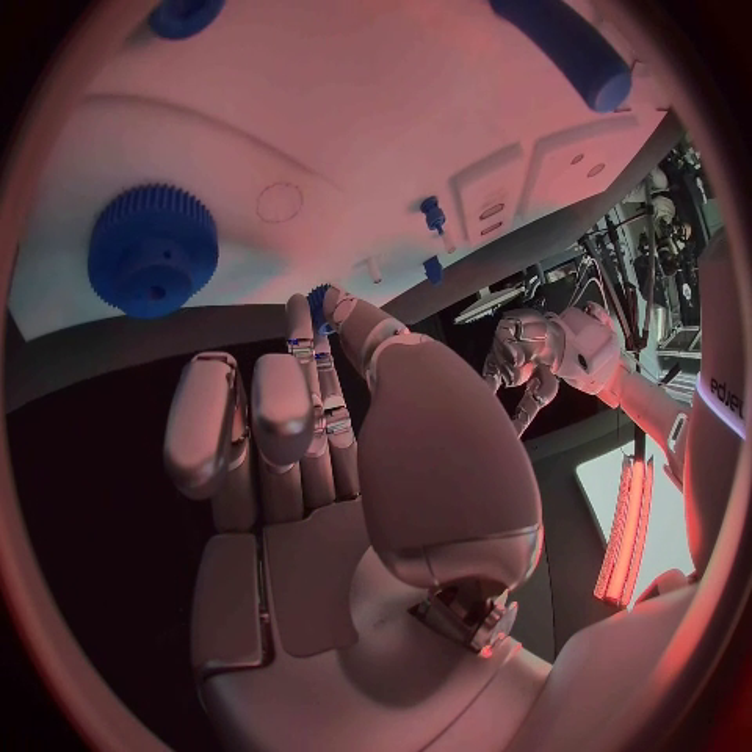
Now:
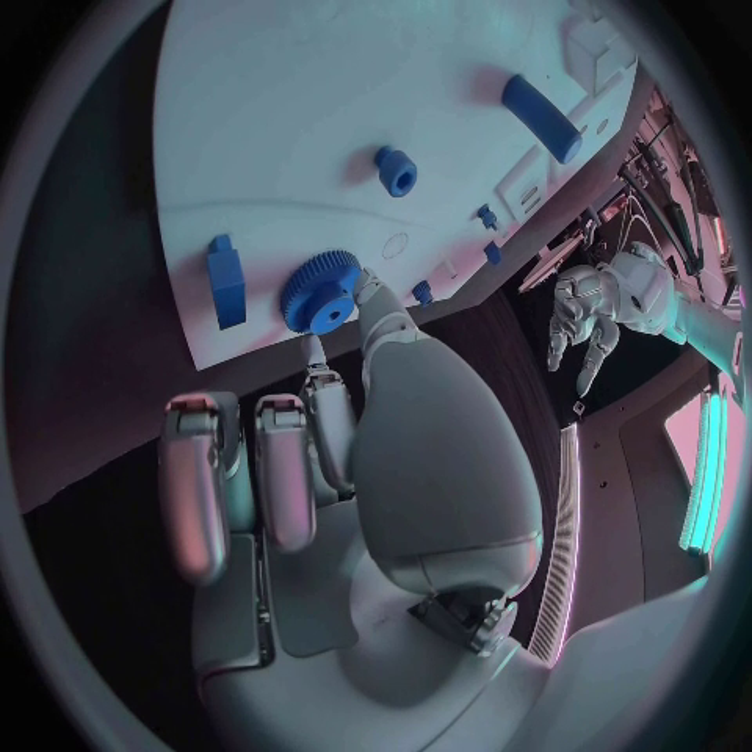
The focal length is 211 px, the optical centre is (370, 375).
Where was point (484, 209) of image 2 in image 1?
[431, 202]
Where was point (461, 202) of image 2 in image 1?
[401, 179]
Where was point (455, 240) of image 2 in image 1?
[384, 232]
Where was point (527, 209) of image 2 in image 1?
[484, 229]
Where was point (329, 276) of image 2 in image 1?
[153, 226]
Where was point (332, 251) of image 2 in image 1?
[167, 187]
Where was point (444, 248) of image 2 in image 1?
[368, 238]
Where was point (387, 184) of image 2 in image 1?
moved
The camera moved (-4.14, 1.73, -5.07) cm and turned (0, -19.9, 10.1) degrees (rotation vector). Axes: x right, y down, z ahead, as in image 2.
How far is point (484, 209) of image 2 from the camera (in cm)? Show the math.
Same point in image 1: (431, 202)
Lens distortion: too large to triangulate
Depth ≈ 15.7 cm
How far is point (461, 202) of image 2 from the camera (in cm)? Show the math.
Same point in image 1: (401, 179)
Lens distortion: too large to triangulate
Depth ≈ 14.0 cm
